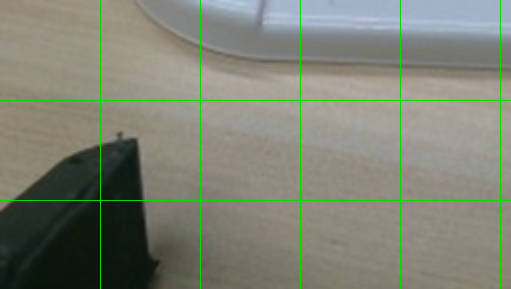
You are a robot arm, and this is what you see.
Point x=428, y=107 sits 0.112 meters from the camera.
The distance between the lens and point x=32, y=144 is 0.119 meters.
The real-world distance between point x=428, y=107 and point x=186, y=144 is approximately 0.049 meters.
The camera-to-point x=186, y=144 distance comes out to 0.115 meters.
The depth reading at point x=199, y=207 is 0.108 meters.
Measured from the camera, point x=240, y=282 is 0.101 meters away.
